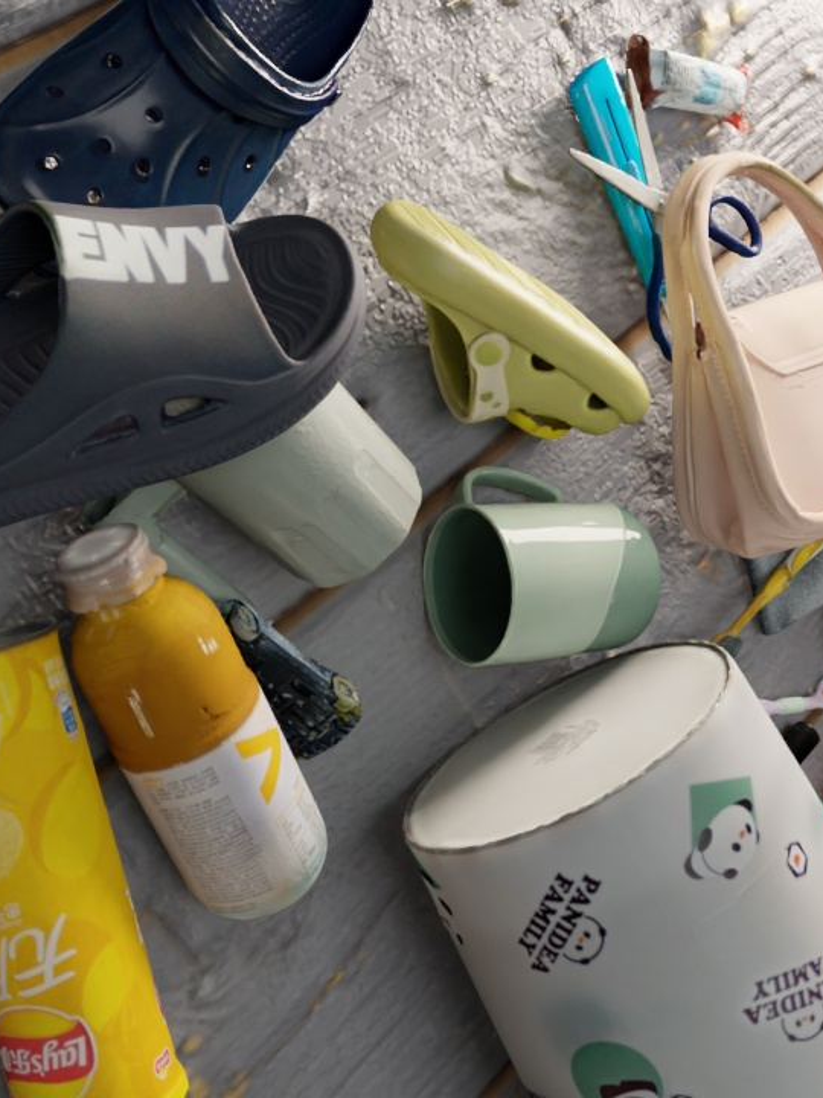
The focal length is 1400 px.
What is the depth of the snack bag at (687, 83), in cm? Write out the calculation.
Endpoints: (625, 66), (743, 105)
Actual size: about 7.6 cm
Size in the image = sqrt((743 - 625)^2 + (105 - 66)^2) = 124 px
Distance = focal length * actual size / size in the image = 1400 * 7.6 / 124 = 85.8 cm
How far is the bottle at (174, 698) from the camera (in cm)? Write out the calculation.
Endpoints: (92, 531), (281, 909)
Actual size: about 18.4 cm
Size in the image = sqrt((281 - 92)^2 + (909 - 531)^2) = 423 px
Distance = focal length * actual size / size in the image = 1400 * 18.4 / 423 = 60.9 cm
